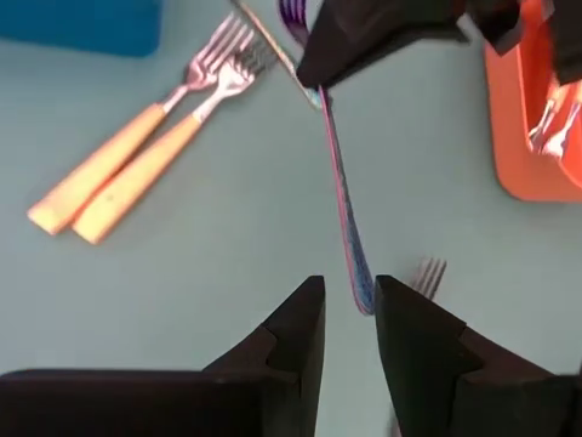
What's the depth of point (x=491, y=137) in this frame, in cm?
36.4 centimeters

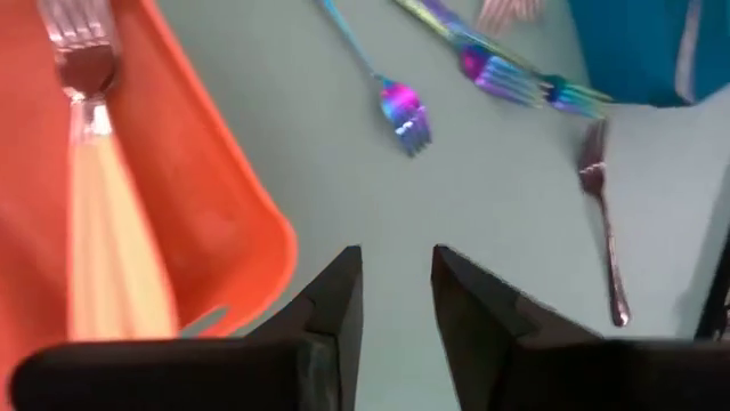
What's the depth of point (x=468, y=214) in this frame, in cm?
28.6 centimeters

